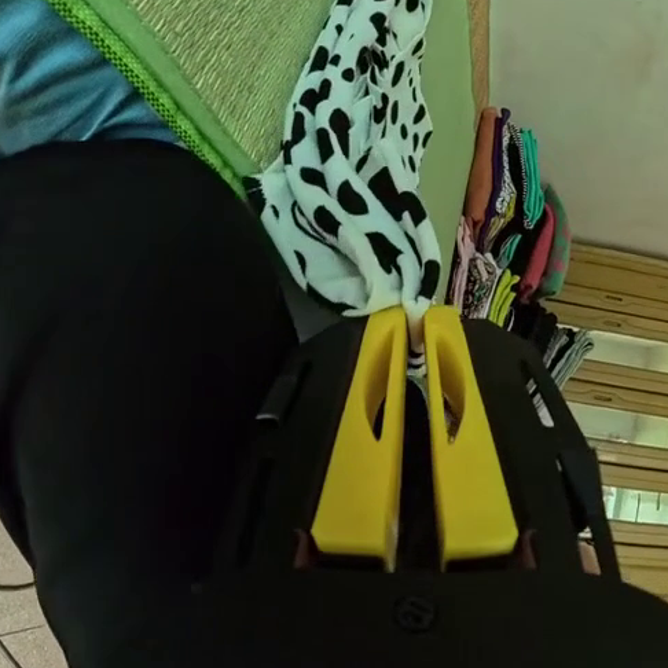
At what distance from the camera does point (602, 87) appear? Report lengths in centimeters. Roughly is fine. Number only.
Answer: 139
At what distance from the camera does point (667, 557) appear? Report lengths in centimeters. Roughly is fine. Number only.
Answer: 190
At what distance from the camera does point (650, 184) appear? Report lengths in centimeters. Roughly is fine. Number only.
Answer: 184
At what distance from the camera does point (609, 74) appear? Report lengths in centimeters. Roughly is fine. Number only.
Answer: 130
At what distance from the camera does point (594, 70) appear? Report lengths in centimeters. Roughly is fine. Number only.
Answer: 132
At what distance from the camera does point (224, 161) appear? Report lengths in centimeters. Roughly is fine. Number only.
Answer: 30
